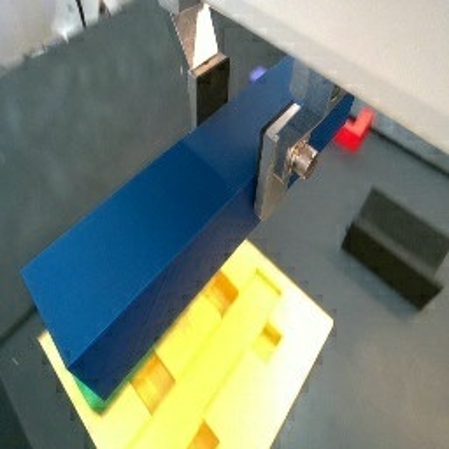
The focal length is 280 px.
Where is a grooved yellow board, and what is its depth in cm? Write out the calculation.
Position in the image: (232, 369)
Endpoints: (85, 422), (323, 314)
Size in the image = √((323 − 85)² + (422 − 314)²) = 261 px
Real size ≈ 26.0 cm
Distance from the camera = focal length × real size / size in the image = 280 × 26.0 / 261 = 27.9 cm
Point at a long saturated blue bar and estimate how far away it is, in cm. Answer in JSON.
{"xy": [113, 285], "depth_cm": 10.3}
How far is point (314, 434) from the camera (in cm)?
30.3
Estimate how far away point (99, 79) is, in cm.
40.4
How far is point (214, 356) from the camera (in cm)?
29.7
